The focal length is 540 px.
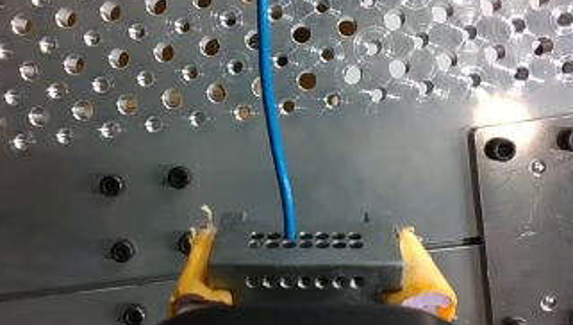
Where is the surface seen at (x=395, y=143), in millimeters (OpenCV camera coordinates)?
(48, -8, 234)

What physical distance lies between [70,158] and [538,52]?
0.208 metres

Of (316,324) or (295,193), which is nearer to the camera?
(316,324)

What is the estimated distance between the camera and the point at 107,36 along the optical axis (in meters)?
0.236

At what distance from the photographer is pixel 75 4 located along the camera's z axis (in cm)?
23.6

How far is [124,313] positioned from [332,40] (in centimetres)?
15.6

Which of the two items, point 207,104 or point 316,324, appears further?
point 207,104

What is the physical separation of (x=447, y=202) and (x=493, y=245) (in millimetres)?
27

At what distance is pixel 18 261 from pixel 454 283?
0.651 feet

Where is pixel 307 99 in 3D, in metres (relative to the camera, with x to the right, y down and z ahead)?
(0.009, -0.028, 0.234)

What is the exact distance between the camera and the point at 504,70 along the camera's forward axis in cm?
22.9

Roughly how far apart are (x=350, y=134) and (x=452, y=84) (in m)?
0.048

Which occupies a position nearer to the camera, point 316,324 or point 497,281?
point 316,324

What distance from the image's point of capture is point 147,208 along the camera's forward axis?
0.243 metres

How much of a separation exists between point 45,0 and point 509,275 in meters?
0.234

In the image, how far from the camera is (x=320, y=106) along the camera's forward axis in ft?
0.769

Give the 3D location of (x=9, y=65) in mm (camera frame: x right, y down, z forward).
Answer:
(-121, -42, 240)

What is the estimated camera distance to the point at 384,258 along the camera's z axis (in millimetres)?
112

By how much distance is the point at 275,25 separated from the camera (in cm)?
23.2

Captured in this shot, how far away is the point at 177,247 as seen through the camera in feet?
0.801

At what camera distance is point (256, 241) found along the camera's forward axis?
0.118 m
